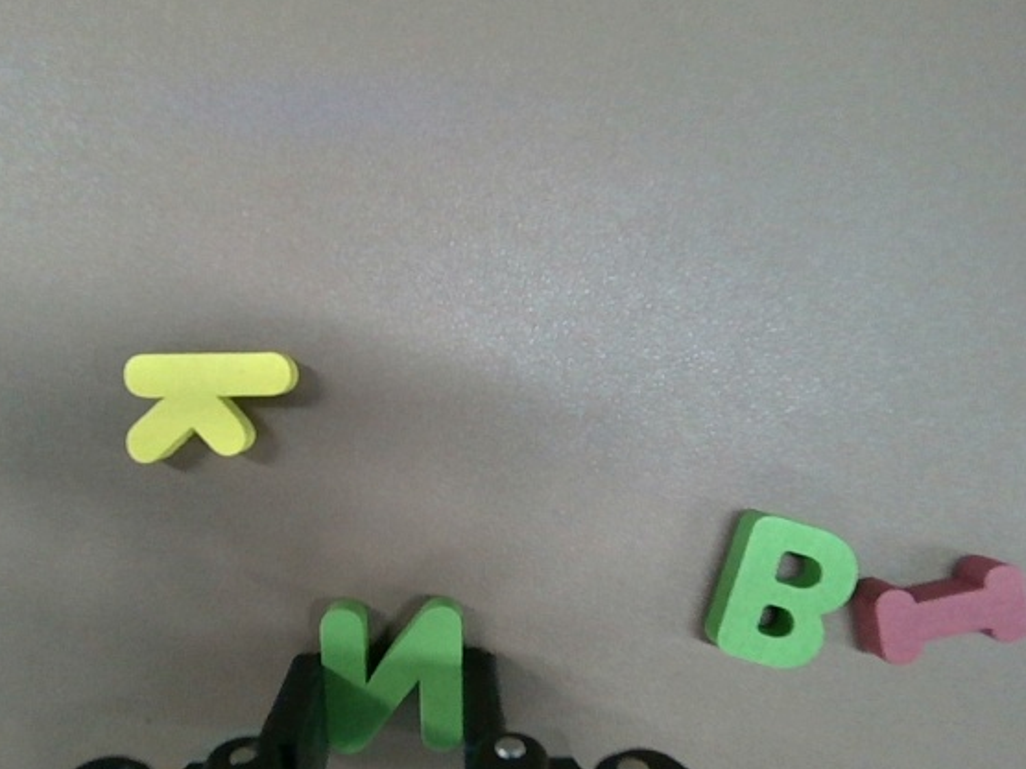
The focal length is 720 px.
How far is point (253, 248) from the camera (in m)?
0.15
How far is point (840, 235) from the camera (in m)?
0.15
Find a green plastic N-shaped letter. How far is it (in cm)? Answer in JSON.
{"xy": [423, 659], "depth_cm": 14.7}
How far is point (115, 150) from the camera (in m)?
0.14
